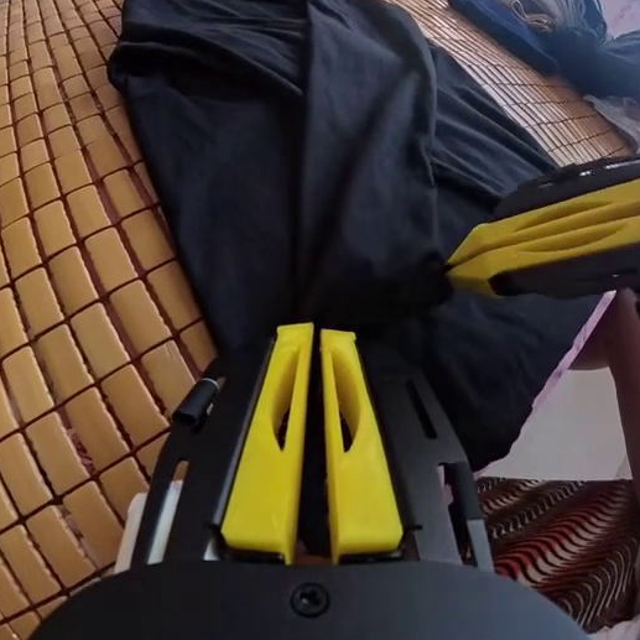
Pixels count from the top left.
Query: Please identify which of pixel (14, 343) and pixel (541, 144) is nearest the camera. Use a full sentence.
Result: In this photo, of pixel (14, 343) and pixel (541, 144), the one closer to the camera is pixel (14, 343).
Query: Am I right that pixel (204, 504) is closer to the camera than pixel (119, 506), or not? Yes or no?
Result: Yes
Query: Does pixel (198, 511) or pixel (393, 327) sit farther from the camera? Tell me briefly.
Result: For pixel (198, 511) versus pixel (393, 327), the deeper object is pixel (393, 327).
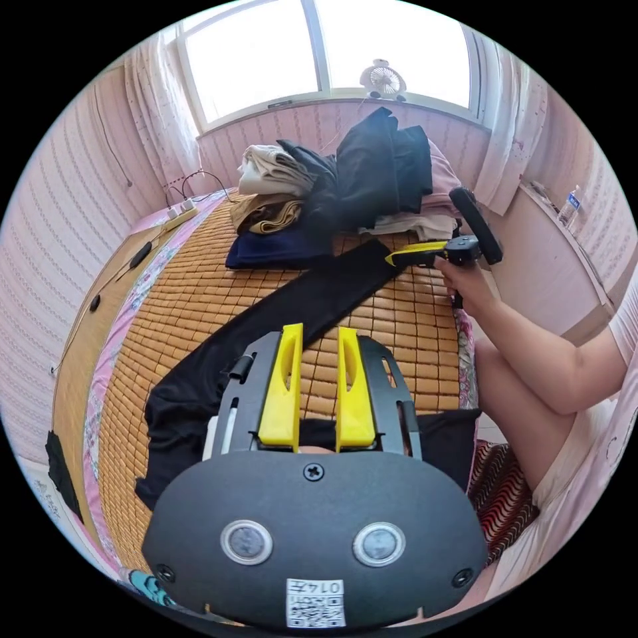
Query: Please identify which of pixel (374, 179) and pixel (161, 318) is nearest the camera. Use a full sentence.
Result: In this photo, of pixel (374, 179) and pixel (161, 318), the one closer to the camera is pixel (374, 179).
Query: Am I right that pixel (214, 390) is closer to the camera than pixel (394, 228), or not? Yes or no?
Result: Yes
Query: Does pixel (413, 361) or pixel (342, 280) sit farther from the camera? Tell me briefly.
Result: For pixel (413, 361) versus pixel (342, 280), the deeper object is pixel (342, 280).
